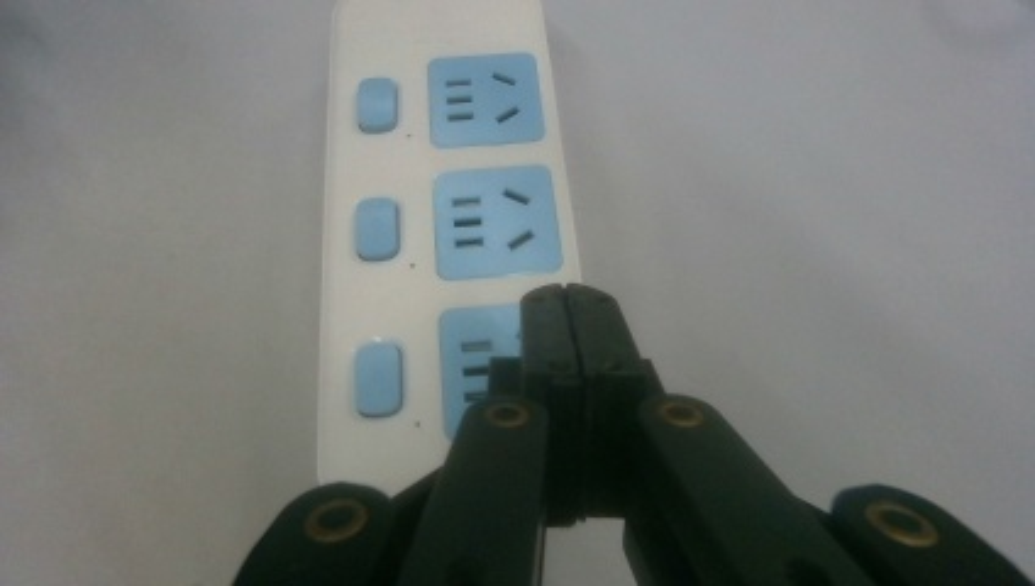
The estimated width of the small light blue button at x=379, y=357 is 1.2 cm.
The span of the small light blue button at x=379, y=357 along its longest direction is 1.8 cm.
